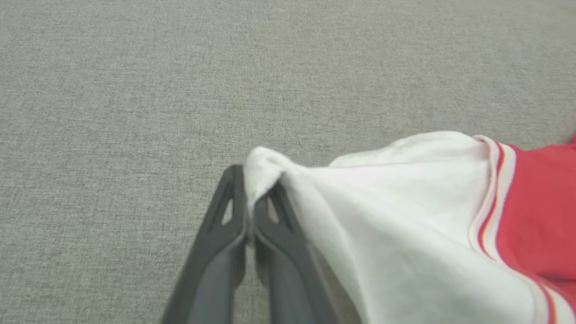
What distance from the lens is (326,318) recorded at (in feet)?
0.215

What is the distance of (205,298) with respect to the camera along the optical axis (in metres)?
0.065

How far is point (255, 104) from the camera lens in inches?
8.98

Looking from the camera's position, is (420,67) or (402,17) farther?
(402,17)

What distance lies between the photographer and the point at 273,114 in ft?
0.737

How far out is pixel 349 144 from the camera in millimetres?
220

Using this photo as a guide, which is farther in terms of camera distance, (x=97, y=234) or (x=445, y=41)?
(x=445, y=41)

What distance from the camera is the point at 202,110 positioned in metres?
0.218

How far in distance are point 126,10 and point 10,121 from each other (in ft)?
0.442

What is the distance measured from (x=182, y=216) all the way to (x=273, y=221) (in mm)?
105

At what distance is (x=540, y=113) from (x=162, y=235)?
0.837 ft

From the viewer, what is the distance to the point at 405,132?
0.233 m

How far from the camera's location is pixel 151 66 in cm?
23.6

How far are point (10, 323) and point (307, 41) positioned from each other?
249 millimetres

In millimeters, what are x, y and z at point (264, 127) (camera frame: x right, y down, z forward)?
(-14, -21, 217)

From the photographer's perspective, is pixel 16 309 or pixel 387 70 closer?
pixel 16 309

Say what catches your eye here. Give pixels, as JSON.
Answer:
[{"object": "white sleeve", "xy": [403, 238]}]

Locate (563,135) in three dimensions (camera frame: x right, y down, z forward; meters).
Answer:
(0.175, -0.017, 0.256)
